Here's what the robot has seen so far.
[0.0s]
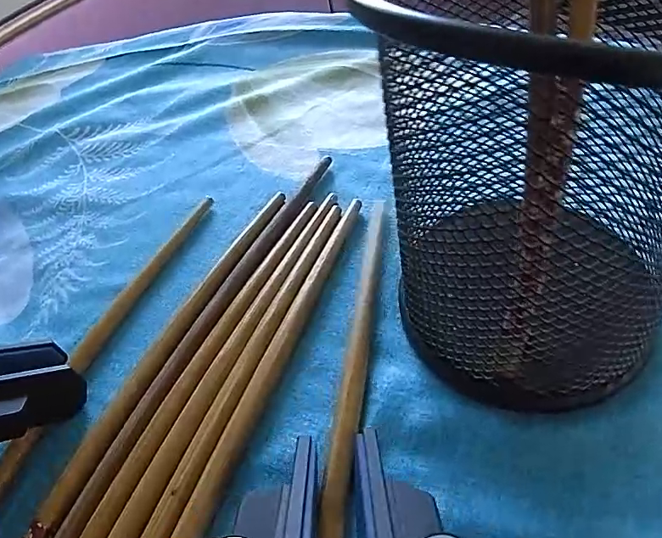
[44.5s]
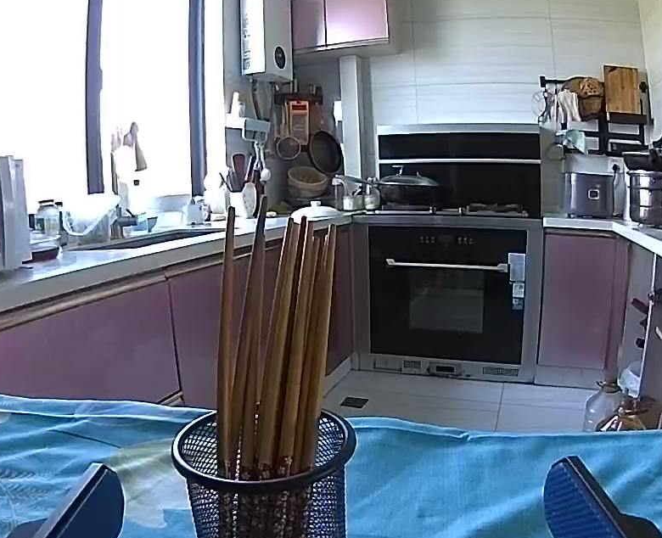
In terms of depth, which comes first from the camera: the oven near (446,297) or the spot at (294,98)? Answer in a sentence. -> Of the oven near (446,297) and the spot at (294,98), nearest the camera position is the oven near (446,297).
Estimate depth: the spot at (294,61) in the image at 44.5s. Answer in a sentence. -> Measured from the camera, the spot at (294,61) in the image at 44.5s is 2.870 metres away.
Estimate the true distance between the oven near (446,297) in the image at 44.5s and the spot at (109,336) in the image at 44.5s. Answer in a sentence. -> The spot at (109,336) in the image at 44.5s lies at a distance from the oven near (446,297) in the image at 44.5s of about 1.693 metres.
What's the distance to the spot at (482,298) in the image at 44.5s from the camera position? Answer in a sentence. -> The depth at the spot at (482,298) in the image at 44.5s is 2.343 metres.
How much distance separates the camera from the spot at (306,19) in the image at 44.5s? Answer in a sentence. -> The distance from the camera to the spot at (306,19) in the image at 44.5s comes out to 2.734 metres.
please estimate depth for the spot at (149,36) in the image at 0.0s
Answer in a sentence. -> The camera is separated from the spot at (149,36) in the image at 0.0s by 0.385 metres.
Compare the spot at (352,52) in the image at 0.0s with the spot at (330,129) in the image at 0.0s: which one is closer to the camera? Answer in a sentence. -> Out of the spot at (352,52) in the image at 0.0s and the spot at (330,129) in the image at 0.0s, closest to the camera is the spot at (330,129) in the image at 0.0s.
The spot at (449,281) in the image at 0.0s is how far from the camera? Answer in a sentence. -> The camera sees the spot at (449,281) in the image at 0.0s at a depth of 0.117 metres.
